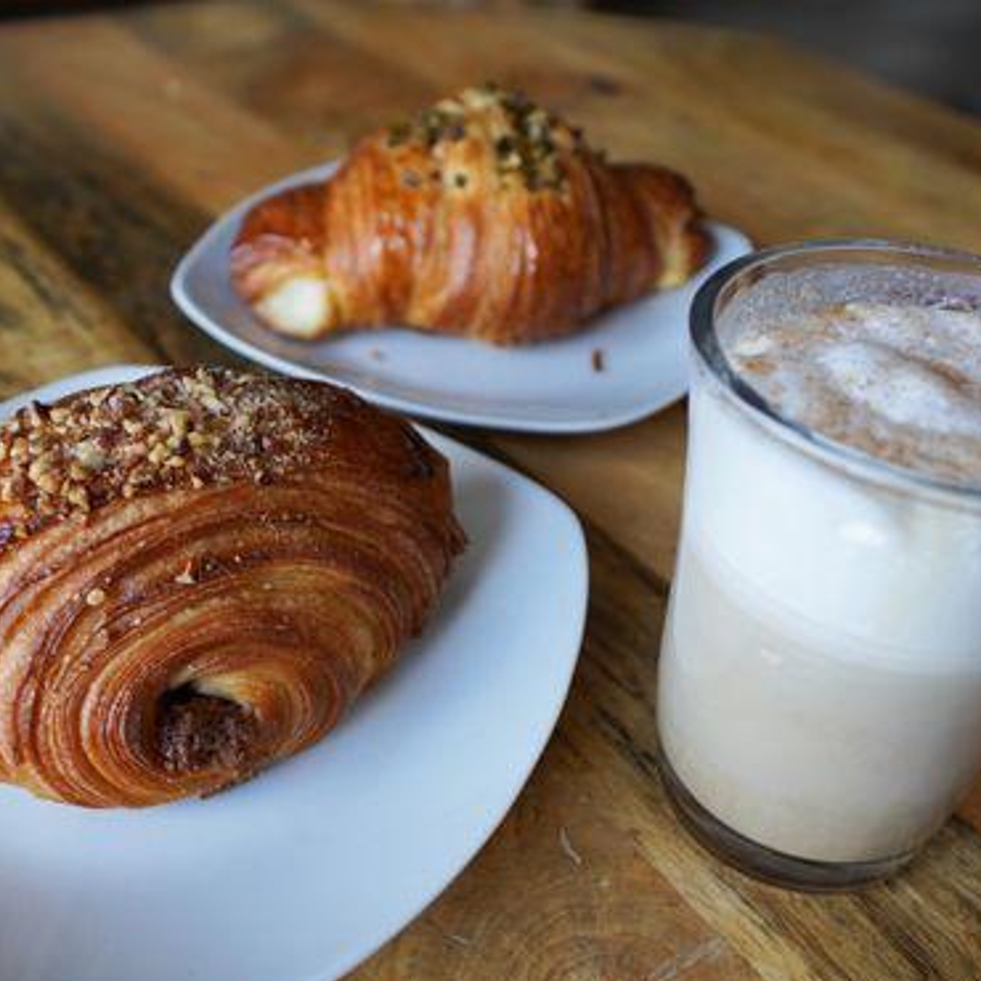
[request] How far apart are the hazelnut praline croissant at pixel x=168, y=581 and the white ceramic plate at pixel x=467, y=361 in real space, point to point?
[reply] About 200 mm, straight-line.
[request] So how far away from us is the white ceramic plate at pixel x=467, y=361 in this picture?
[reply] It's 549 mm away.
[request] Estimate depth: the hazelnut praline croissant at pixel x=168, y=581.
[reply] Close to 366 mm.
